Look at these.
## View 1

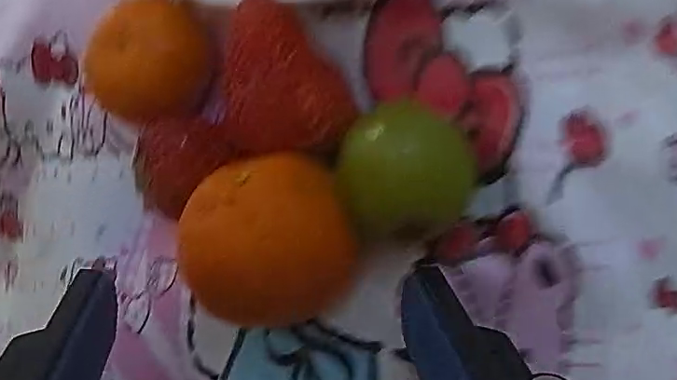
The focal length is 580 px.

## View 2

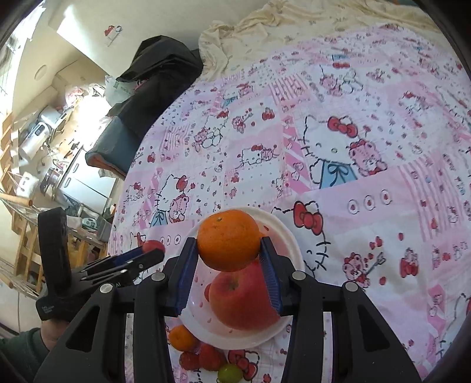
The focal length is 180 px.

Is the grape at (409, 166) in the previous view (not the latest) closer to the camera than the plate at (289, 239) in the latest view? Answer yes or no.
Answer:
Yes.
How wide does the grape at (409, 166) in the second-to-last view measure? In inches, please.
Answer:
1.2 inches.
